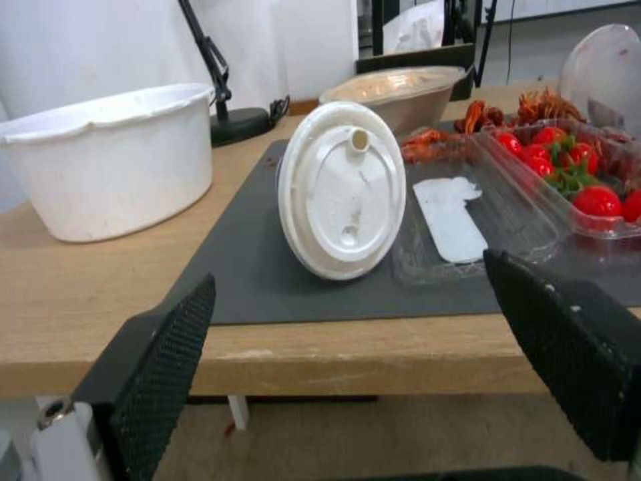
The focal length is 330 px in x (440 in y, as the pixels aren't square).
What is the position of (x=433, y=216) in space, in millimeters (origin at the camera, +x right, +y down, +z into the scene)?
(97, -18, 279)

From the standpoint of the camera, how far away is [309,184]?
204 mm

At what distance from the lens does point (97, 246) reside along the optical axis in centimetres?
34.3

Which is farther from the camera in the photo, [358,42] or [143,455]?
[358,42]

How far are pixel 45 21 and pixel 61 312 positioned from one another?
775 mm

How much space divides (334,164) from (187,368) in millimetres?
139

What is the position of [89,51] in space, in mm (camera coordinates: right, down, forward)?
(-550, -345, 764)

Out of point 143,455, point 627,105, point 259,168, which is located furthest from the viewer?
point 259,168

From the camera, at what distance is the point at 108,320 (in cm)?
24.9

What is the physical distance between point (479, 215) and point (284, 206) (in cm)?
16.5

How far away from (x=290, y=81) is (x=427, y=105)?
43.2 cm

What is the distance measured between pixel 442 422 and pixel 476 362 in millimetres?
966

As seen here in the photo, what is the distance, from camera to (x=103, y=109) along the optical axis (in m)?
0.448

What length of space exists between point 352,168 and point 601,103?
0.337 m

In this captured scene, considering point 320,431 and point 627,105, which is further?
point 320,431

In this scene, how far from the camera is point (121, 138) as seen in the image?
304 millimetres

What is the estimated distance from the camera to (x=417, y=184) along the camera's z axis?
33.5 centimetres

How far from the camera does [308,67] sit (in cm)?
72.3

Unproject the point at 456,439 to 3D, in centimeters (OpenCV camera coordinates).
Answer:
(41.0, 44.1, 97.5)

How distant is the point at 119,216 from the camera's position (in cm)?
33.8

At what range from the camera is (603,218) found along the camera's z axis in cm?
20.0

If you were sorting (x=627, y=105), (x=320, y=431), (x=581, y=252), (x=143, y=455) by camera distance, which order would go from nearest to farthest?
(x=143, y=455)
(x=581, y=252)
(x=627, y=105)
(x=320, y=431)

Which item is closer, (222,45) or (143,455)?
(143,455)
